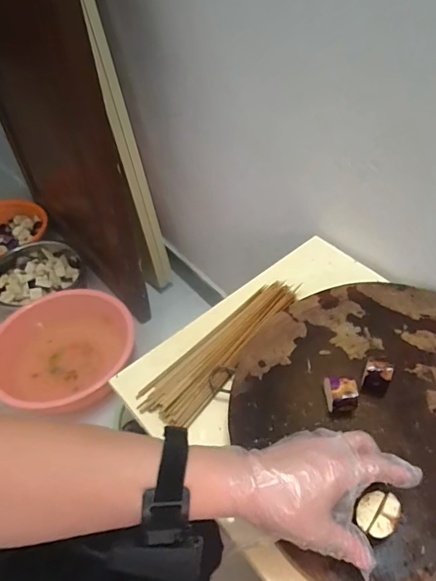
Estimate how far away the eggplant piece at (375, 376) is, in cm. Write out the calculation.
Edge pixels: (382, 360), (372, 395)
Actual size ≈ 4.2 cm
Apparent size = √((382 - 372)² + (395 - 360)²) = 36 px
Focal length ≈ 420 px
Depth = focal length · actual size / apparent size = 420 · 4.2 / 36 = 49.0 cm
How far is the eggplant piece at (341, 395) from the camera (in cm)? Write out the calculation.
Edge pixels: (341, 377), (341, 413)
Actual size ≈ 4.0 cm
Apparent size = 413 - 377 = 36 px
Depth = focal length · actual size / apparent size = 420 · 4.0 / 36 = 46.7 cm
